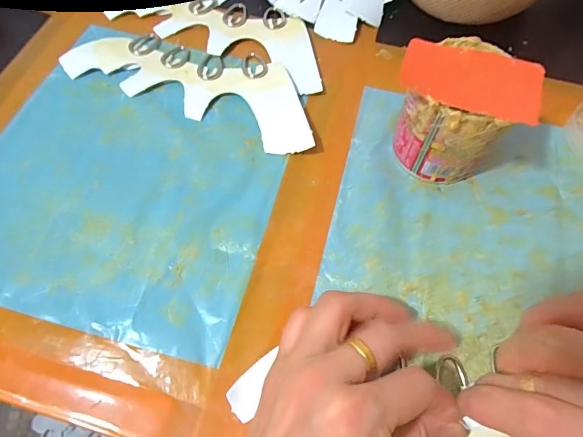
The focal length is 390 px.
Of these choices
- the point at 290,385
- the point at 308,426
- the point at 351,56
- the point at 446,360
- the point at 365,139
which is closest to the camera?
the point at 308,426

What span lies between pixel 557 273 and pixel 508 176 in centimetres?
7.5

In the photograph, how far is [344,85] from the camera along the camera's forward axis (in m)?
0.329

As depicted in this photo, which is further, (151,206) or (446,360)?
(151,206)

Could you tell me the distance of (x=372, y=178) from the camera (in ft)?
0.942

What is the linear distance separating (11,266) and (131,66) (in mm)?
184

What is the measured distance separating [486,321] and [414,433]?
8.6 centimetres

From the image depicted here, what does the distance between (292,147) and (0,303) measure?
217mm

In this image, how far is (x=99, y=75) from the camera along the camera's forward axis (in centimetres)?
33.3

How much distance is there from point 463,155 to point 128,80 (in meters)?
0.265

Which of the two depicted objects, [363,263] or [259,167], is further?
[259,167]

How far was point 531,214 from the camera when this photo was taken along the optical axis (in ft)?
0.896

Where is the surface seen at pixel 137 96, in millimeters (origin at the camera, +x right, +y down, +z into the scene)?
(-126, -100, 323)

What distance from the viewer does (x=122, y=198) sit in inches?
11.07

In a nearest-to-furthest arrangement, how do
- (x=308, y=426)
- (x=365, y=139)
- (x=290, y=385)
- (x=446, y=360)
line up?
(x=308, y=426), (x=290, y=385), (x=446, y=360), (x=365, y=139)

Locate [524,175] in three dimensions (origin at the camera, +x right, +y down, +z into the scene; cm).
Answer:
(17.0, -3.2, 28.7)

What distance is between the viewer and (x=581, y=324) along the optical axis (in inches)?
6.90

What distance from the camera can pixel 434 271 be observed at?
25.5 centimetres

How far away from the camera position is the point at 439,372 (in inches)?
8.99

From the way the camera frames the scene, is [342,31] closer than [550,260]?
No

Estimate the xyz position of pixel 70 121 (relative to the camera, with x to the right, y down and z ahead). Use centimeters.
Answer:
(-17.6, -7.7, 31.3)

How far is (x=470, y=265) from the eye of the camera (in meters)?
0.257

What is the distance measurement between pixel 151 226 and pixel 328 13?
24.8 centimetres
